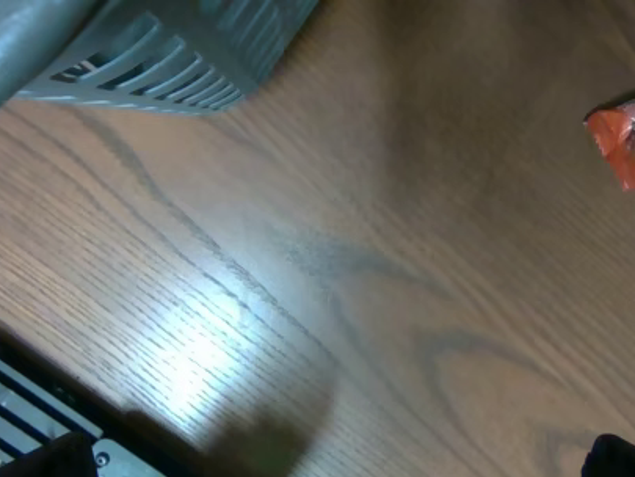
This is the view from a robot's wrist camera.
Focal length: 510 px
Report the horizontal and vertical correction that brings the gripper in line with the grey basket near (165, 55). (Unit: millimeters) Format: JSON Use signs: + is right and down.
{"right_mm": -48, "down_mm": -67}

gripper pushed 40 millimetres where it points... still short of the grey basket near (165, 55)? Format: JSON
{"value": true}

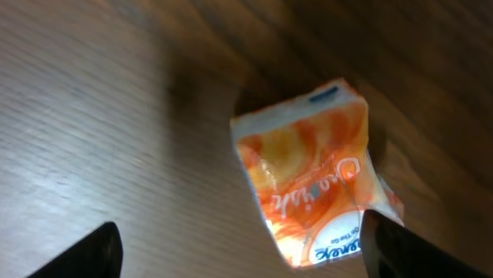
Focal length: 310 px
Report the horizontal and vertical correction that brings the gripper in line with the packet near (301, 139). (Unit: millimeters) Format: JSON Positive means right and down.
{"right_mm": 26, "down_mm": -20}

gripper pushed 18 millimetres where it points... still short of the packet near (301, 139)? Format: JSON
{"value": true}

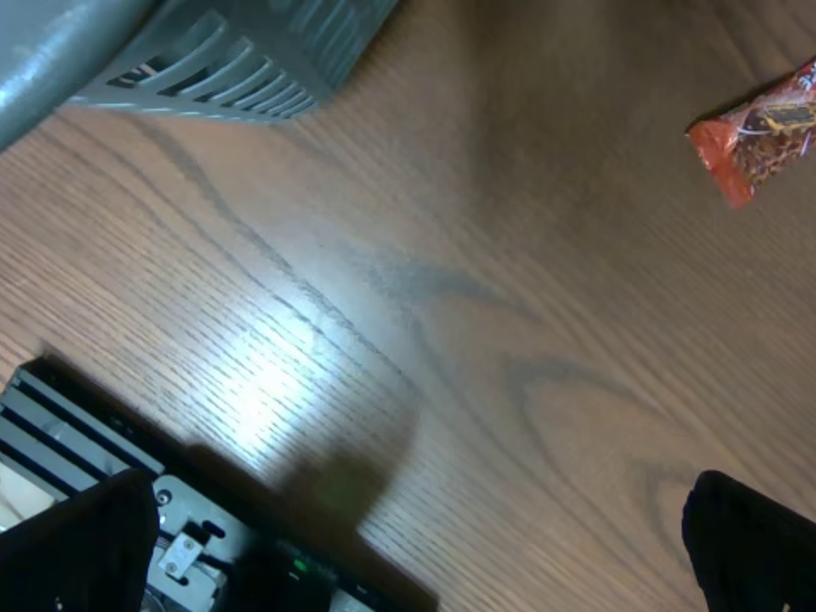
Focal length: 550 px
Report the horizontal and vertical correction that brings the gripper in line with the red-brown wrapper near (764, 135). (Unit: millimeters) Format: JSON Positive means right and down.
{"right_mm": 191, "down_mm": -24}

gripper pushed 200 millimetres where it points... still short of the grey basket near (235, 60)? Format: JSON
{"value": false}

